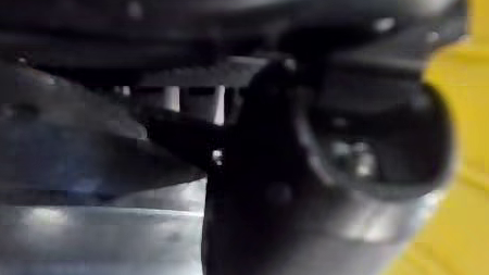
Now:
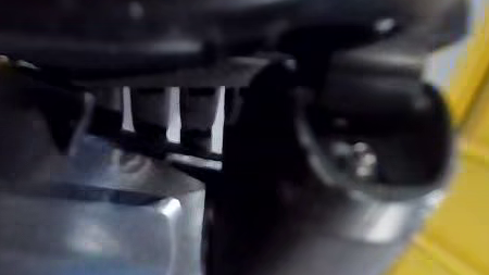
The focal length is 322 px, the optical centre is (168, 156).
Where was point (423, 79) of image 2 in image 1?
on the gripper
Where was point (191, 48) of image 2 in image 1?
on the gripper
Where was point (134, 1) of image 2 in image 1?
on the gripper
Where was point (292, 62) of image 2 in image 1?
on the gripper
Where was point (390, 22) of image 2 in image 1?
on the gripper
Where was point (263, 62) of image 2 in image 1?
on the gripper
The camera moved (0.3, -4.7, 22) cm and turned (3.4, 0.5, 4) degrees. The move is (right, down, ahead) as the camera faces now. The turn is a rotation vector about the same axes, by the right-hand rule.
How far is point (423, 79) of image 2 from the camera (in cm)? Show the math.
In image 1: it moves with the camera, so can't triangulate
Depth ≈ 5.2 cm
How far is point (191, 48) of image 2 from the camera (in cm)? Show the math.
In image 1: it moves with the camera, so can't triangulate
Depth ≈ 5.3 cm
